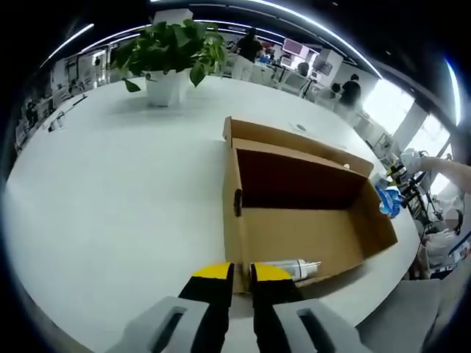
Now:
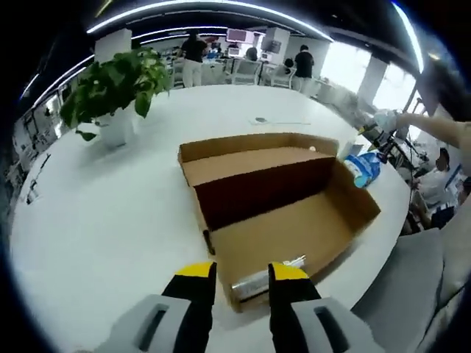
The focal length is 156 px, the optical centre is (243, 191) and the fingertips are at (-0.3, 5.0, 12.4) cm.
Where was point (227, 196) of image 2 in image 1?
[264, 175]
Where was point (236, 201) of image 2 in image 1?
[271, 184]
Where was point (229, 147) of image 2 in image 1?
[273, 138]
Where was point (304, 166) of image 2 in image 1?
[339, 175]
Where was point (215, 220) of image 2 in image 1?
[244, 199]
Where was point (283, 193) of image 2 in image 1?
[312, 196]
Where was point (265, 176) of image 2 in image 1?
[303, 170]
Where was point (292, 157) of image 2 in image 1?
[329, 164]
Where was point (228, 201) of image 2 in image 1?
[264, 181]
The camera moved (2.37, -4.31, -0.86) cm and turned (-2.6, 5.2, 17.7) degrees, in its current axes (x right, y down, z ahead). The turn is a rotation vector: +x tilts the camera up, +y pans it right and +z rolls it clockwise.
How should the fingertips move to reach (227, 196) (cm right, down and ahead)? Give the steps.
Match in image 1: (264, 175)
Lens distortion: small
Without the rotation = (264, 175) rotated by (2.6, -5.2, -17.7) degrees = (243, 165)
Disparity in y = 165 − 196 = -31 px
Pixels from centre = 165 − 191 = -26 px
Depth = (focal length × move down − pixels from centre × move ahead) ÷ disparity = (156 × (-4.31) − (-26) × (-0.86)) ÷ (-31) = (-672.36 − 22.36) ÷ (-31) = -694.72 ÷ (-31) = 22.4 cm
Right of the camera = (x − centre x) × depth ÷ focal length = (227 − 243) × 22.4 ÷ 156 = -2.3 cm
Down from the camera = (y − centre y) × depth ÷ focal length = (196 − 191) × 22.4 ÷ 156 = 0.7 cm
From the fingertips = (right, down, depth) − fingertips = (-2.3, 0.7, 22.4) − (-0.3, 5.0, 12.4) = (-2.0, -4.3, 10.0) cm
If I closed now, would that point be between the fingertips? no
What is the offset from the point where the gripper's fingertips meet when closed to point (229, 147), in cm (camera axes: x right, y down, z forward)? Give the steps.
Match in image 1: (273, 138)
Lens distortion: too large to triangulate
Depth ≈ 34.2 cm
Right of the camera ≈ -3.1 cm
Down from the camera ≈ -9.9 cm
From the fingertips = (right, down, depth) − fingertips = (-3.1, -9.9, 34.2) − (-0.3, 5.0, 12.4) = (-2.8, -14.9, 21.8) cm
If I closed now, would that point be between the fingertips? no
